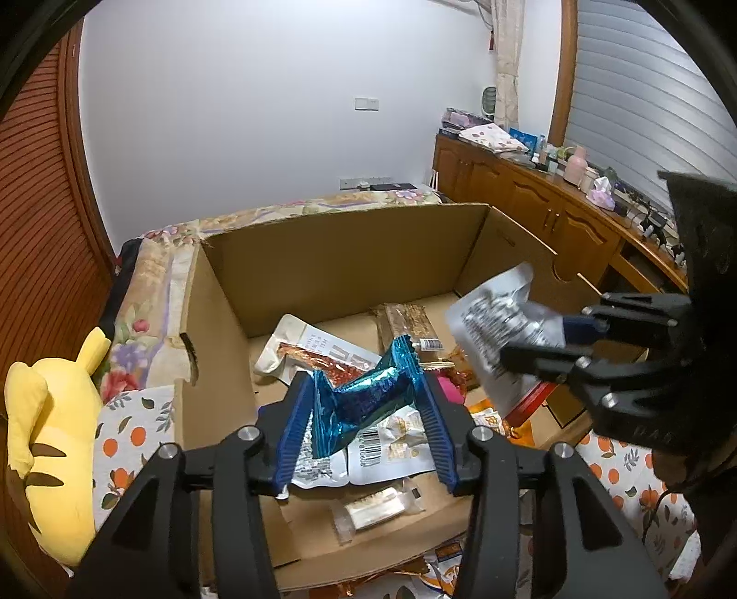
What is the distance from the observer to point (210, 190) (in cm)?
156.3

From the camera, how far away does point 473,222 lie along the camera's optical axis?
295mm

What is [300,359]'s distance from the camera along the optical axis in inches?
9.55

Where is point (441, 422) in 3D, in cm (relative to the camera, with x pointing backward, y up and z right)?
(-8.3, -3.7, 2.4)

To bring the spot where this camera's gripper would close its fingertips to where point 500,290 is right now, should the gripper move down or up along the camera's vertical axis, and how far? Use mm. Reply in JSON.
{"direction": "up", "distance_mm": 44}

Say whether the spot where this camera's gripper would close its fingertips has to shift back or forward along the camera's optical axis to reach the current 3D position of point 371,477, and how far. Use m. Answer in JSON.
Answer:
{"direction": "forward", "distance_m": 0.048}

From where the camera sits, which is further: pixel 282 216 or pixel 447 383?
pixel 282 216

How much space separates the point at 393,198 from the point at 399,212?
42.97 inches

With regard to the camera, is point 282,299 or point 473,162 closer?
point 282,299

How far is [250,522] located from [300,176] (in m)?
2.013

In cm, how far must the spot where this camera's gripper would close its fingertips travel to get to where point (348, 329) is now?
17.4

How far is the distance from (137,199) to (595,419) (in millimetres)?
2197

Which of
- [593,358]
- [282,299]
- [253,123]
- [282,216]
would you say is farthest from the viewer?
[253,123]

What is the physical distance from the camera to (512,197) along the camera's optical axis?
55.36 inches

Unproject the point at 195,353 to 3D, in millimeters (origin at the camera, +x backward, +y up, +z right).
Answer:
(-135, -27, -95)

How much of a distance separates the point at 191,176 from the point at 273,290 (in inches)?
69.99

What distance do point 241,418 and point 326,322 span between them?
15.3cm

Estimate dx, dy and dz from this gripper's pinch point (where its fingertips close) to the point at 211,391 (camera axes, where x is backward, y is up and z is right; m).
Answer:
(-0.009, -0.015, -0.088)

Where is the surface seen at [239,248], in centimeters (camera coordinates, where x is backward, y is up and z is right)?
(-21.8, 4.9, -10.7)

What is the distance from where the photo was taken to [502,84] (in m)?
1.316

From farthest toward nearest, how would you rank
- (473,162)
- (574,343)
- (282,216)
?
(473,162) > (282,216) > (574,343)

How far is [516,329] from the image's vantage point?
5.67 inches

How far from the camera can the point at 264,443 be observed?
0.073 meters

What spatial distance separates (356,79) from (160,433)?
6.592 ft

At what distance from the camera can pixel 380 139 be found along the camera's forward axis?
178.4cm

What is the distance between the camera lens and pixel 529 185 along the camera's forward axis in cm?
126.4
